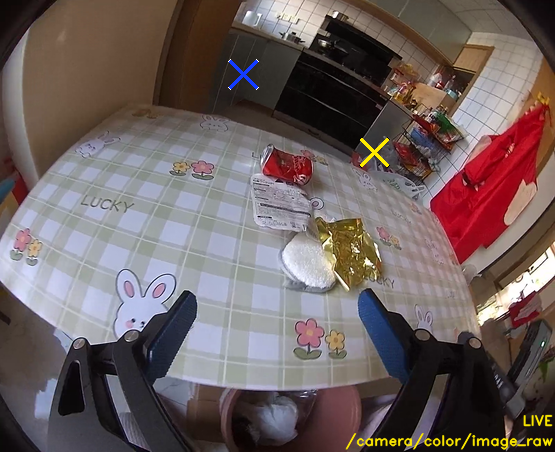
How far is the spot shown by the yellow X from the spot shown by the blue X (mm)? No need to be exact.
1269
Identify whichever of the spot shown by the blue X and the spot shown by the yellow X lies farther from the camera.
spot shown by the yellow X
